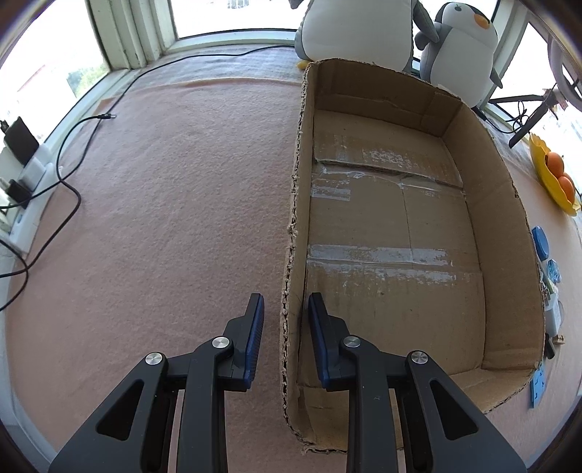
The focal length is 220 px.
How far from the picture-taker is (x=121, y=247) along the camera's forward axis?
5.76 inches

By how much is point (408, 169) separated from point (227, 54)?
36.4 centimetres

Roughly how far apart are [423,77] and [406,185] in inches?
10.95

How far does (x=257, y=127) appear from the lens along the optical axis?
0.195 meters

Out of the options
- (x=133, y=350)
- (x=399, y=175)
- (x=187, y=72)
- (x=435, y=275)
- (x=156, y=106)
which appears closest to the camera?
(x=133, y=350)

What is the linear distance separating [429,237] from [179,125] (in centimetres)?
26.3

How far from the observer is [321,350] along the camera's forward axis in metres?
0.079

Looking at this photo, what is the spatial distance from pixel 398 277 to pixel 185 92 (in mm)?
319

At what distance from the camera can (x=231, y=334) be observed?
0.285 ft

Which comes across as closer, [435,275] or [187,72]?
[435,275]

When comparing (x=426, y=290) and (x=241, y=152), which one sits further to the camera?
(x=241, y=152)

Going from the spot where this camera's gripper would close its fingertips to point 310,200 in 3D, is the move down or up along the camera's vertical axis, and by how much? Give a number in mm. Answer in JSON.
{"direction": "up", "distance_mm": 66}

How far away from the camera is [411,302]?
5.20 inches

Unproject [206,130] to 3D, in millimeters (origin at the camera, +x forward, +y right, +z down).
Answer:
(194, -81, -113)

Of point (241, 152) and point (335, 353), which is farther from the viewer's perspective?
point (241, 152)

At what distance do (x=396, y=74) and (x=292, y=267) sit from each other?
211 mm

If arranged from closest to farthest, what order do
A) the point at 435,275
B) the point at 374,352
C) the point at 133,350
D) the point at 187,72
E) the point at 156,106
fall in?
the point at 374,352 → the point at 133,350 → the point at 435,275 → the point at 156,106 → the point at 187,72

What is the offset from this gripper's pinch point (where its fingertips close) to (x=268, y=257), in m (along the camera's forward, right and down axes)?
(0.017, -0.012, -0.026)

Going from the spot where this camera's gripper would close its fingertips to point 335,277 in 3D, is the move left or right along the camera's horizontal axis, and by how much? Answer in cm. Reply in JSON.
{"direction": "right", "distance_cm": 3.1}

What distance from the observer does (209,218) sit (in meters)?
0.157

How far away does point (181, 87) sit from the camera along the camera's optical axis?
0.768 ft

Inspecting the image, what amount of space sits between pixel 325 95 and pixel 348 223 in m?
0.140

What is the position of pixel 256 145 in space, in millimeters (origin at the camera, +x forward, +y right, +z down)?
(185, -27, -87)

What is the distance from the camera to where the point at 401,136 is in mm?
192

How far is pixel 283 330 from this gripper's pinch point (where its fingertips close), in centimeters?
5.8

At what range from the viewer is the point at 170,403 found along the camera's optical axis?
0.190 ft

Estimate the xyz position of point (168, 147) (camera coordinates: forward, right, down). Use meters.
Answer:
(0.186, -0.117, -0.094)
